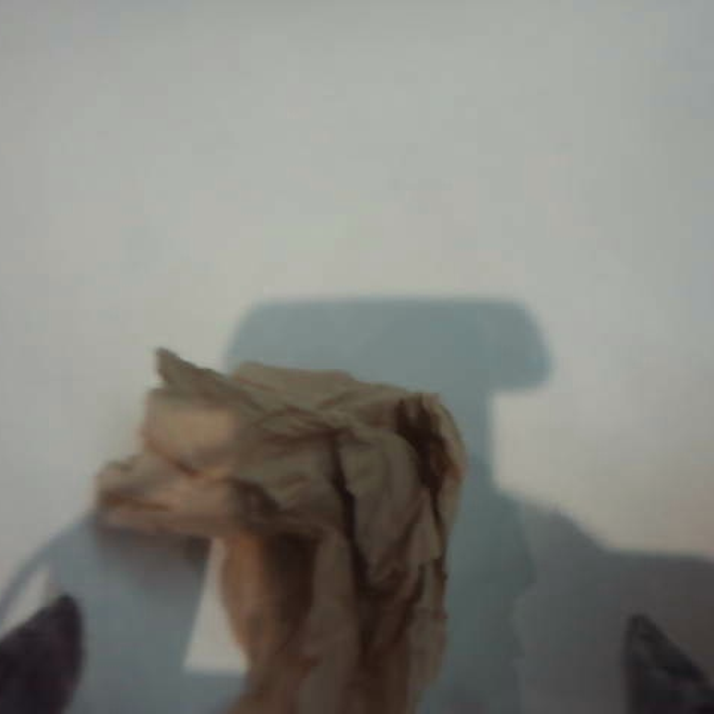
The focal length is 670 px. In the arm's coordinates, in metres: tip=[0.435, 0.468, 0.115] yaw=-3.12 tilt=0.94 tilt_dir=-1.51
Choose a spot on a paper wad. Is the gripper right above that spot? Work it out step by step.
Paper wad: at (322, 475)
Going straight down, the gripper lands at: (379, 623)
Gap right in the image ≈ -0.011 m
Gap up in the image ≈ 0.025 m
Image right, in the arm's axes = (cos(yaw), sin(yaw)) = (cos(-3.12), sin(-3.12)) = (-1.000, -0.022)
Image up, in the arm's axes = (-sin(yaw), cos(yaw)) = (0.022, -1.000)
Move = gap right × image right + gap up × image up = -0.011 × (-1.000, -0.022) + 0.025 × (0.022, -1.000) = (0.012, -0.025) m
Goal = tip + move = (0.435, 0.468) + (0.012, -0.025) = (0.447, 0.443) m
Distance to move = √(0.012² + (-0.025)²) = 0.028 m
Lined up (within 0.02 m)? 0.028 ≥ 0.02, so no
